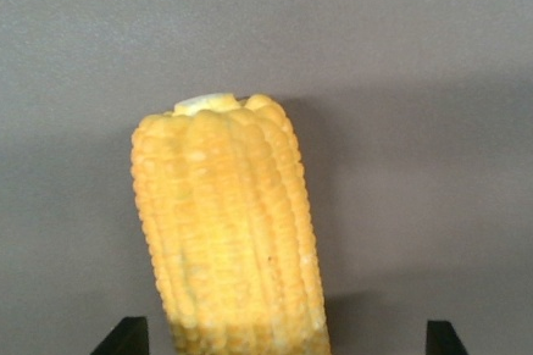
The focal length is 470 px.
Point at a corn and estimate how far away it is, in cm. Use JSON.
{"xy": [228, 244], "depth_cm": 13.1}
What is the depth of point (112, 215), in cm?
17.5
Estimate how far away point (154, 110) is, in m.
0.168
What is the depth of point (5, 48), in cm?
16.3
